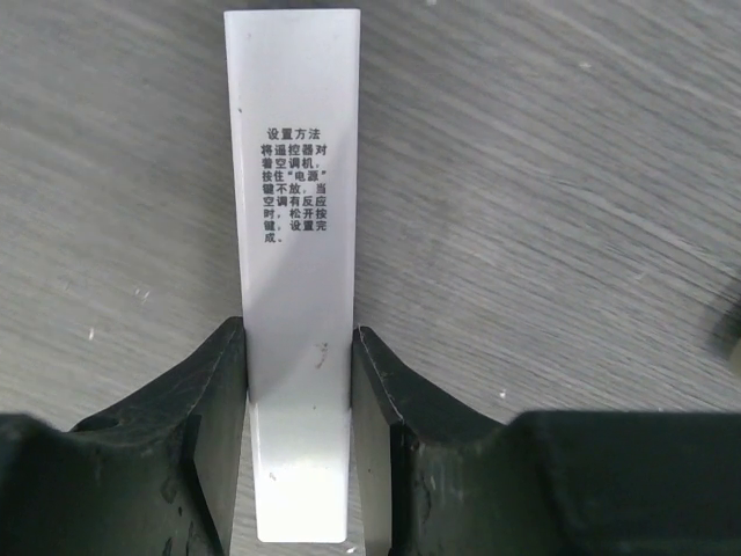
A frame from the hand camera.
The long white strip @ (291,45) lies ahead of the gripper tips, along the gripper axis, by 24 millimetres.
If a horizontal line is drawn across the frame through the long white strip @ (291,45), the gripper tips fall below it.
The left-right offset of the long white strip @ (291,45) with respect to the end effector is 1 millimetre to the left.
